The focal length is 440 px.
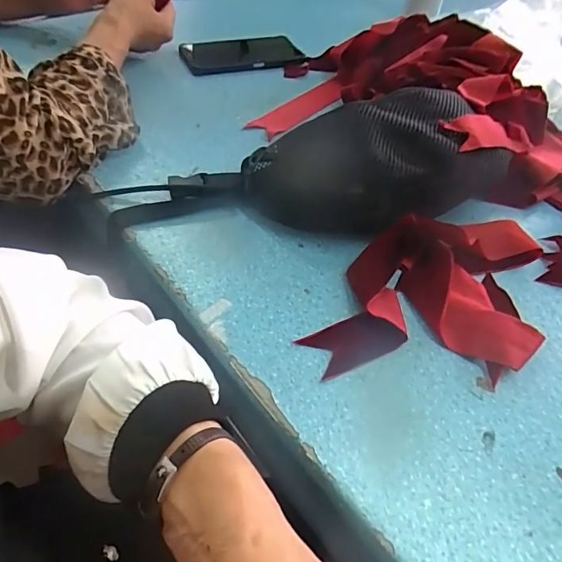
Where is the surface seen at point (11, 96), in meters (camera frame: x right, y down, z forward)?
(-0.209, -0.144, 0.342)

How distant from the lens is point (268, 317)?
34.5cm

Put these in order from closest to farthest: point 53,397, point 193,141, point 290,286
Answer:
1. point 53,397
2. point 290,286
3. point 193,141

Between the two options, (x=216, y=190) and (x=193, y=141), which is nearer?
(x=216, y=190)

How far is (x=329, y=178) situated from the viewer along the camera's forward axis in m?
0.39

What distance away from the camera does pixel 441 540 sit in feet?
0.84

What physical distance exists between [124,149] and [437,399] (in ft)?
1.21

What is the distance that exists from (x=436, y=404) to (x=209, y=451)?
0.608 ft

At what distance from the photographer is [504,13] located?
0.71m

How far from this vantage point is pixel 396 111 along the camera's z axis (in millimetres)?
400

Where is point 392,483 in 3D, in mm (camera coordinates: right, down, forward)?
(69, 125, 275)

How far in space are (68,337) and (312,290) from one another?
190 millimetres

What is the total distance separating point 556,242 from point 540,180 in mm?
76

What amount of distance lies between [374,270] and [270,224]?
0.344 ft

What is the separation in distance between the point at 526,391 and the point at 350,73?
1.527 feet

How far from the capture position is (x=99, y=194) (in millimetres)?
413

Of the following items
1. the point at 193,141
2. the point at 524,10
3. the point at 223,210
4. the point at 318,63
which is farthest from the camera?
the point at 524,10

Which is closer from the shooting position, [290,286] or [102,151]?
[290,286]

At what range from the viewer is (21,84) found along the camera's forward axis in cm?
35.1

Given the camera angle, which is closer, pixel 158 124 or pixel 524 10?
pixel 158 124

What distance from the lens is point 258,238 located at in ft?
1.29

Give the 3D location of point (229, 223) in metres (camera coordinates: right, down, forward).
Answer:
(-0.047, -0.053, 0.405)

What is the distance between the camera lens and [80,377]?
9.34 inches
